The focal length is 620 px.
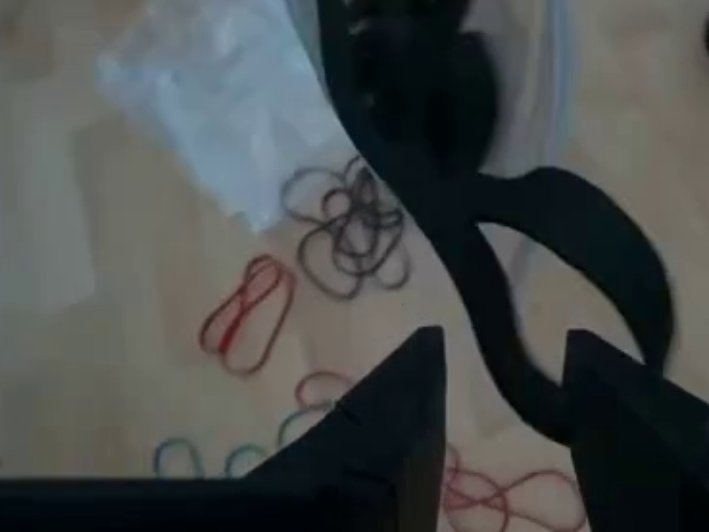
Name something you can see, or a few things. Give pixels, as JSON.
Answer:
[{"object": "bag", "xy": [415, 79]}]

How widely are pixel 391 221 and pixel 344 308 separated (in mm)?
63

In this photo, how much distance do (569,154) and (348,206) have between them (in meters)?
0.147

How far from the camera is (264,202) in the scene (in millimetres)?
436

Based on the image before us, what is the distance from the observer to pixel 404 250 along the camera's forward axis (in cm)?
39.7

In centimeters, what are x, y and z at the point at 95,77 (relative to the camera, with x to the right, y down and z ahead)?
(-19.9, -14.6, 50.9)

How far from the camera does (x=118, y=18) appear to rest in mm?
519

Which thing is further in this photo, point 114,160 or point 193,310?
point 114,160

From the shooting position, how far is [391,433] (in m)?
0.069

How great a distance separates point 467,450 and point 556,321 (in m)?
0.091

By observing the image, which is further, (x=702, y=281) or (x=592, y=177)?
(x=592, y=177)

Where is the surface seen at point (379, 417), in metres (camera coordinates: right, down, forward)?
(0.003, 0.017, 0.072)

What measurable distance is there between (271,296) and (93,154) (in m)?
0.189

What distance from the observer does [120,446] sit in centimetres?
42.2

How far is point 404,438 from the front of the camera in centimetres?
6.7

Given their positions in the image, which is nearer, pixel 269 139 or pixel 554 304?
pixel 554 304

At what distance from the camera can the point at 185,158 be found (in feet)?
1.522

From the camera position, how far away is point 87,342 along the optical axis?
44.9 cm
